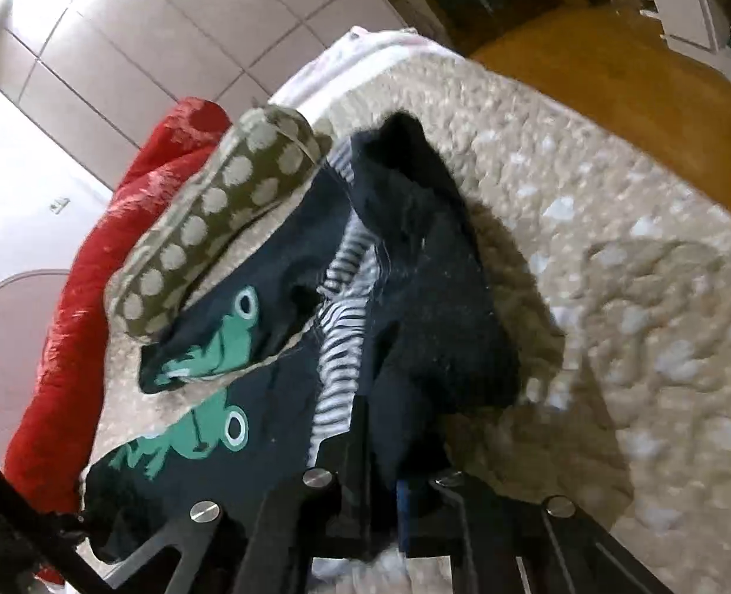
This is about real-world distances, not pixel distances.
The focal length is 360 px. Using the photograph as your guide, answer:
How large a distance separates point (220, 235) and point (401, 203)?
344mm

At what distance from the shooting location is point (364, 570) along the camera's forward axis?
128 millimetres

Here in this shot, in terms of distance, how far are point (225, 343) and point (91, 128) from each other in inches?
97.60

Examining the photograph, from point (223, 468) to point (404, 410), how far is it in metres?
0.17

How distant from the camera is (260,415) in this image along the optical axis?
215 millimetres

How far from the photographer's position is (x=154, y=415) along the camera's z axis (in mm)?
370

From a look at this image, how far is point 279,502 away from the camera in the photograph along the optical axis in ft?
0.22

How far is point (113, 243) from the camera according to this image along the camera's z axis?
0.71m

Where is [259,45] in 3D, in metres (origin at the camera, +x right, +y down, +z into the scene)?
(-0.589, -1.391, 1.579)

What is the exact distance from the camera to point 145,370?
14.20 inches

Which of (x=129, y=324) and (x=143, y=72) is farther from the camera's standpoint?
(x=143, y=72)

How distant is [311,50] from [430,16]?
946 mm

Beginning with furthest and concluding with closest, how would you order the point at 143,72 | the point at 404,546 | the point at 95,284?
1. the point at 143,72
2. the point at 95,284
3. the point at 404,546

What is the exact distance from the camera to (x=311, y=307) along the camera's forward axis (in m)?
0.25

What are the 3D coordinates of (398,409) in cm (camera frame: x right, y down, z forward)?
(1.0, 3.3, 10.3)

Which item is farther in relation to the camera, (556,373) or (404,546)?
(556,373)

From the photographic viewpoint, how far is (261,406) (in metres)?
0.22
